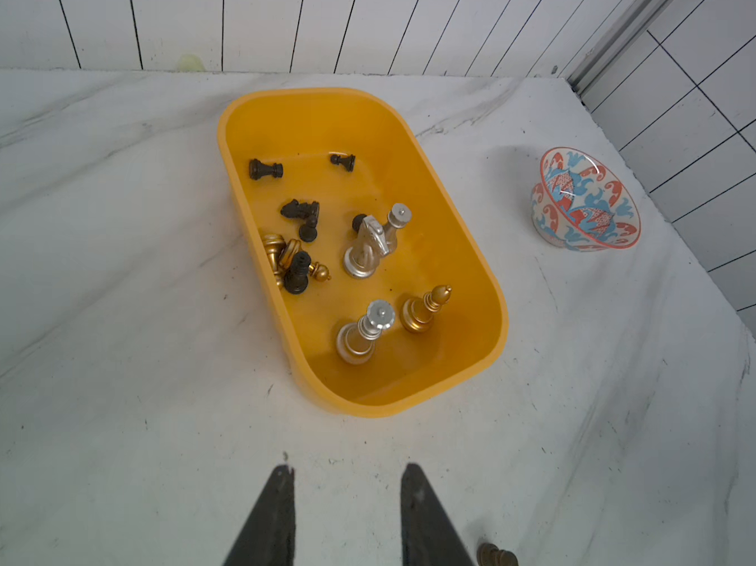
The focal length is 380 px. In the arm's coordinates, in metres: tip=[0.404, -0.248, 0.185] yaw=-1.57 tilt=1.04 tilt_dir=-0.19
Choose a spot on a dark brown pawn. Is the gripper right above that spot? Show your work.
Dark brown pawn: pixel (496, 559)
Spot straight below the gripper: (254, 497)
Error right in the image ≈ 0.152 m
Error up in the image ≈ -0.031 m
Image right, in the arm's axes = (cos(yaw), sin(yaw)) = (cos(-1.57), sin(-1.57)) = (0.001, -1.000)
Image up, in the arm's axes = (-sin(yaw), cos(yaw)) = (1.000, 0.001)
Move = error right · image right + error up · image up = 0.152 · (0.001, -1.000) + (-0.031) · (1.000, 0.001) = (-0.031, -0.152) m
Target = tip + move = (0.404, -0.248) + (-0.031, -0.152) = (0.373, -0.400) m
Distance to move = √((-0.031)² + (-0.152)²) = 0.155 m
Lined up (within 0.02 m)? 0.155 ≥ 0.02, so no
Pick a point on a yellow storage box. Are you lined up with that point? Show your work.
Yellow storage box: pixel (307, 122)
Spot straight below the gripper: (254, 497)
Error right in the image ≈ 0.010 m
Error up in the image ≈ 0.270 m
Image right, in the arm's axes = (cos(yaw), sin(yaw)) = (cos(-1.57), sin(-1.57)) = (0.001, -1.000)
Image up, in the arm's axes = (-sin(yaw), cos(yaw)) = (1.000, 0.001)
Move = error right · image right + error up · image up = 0.010 · (0.001, -1.000) + 0.270 · (1.000, 0.001) = (0.270, -0.010) m
Target = tip + move = (0.404, -0.248) + (0.270, -0.010) = (0.674, -0.258) m
Distance to move = √(0.270² + (-0.010)²) = 0.270 m
Lined up (within 0.02 m)? 0.270 ≥ 0.02, so no
